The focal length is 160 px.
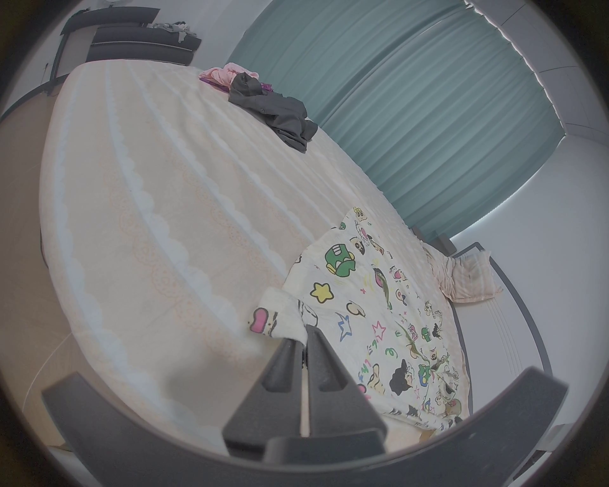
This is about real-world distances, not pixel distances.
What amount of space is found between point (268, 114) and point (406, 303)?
0.602 m

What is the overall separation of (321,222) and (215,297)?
0.204 metres

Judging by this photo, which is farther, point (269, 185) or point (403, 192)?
point (403, 192)

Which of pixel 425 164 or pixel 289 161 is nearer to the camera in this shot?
pixel 289 161

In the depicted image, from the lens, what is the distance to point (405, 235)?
2.705ft

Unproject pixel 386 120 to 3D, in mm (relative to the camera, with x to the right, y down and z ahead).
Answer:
(716, -1065, 1120)

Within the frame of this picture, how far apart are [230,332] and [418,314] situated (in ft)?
1.406

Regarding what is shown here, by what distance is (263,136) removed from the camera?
0.340m

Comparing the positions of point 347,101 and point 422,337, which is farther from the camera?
point 347,101

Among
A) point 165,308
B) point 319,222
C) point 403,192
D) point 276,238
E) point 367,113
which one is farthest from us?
point 403,192

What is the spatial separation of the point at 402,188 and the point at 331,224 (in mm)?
1456

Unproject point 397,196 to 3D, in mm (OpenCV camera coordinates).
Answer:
(897, -453, 1408)

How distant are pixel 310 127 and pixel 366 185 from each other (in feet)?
1.575

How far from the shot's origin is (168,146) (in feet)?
0.488

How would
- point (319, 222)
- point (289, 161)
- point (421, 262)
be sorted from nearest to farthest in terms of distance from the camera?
point (319, 222)
point (289, 161)
point (421, 262)

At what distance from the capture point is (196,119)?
21.4 cm

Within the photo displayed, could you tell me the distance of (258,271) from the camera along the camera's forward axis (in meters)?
0.149

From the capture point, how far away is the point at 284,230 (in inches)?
8.08

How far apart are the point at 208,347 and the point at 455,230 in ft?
6.719

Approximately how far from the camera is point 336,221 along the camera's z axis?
312mm

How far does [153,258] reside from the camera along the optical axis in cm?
9.4

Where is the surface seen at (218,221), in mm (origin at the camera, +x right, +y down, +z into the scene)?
(-83, -22, 149)

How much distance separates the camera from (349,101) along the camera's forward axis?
1.140 meters
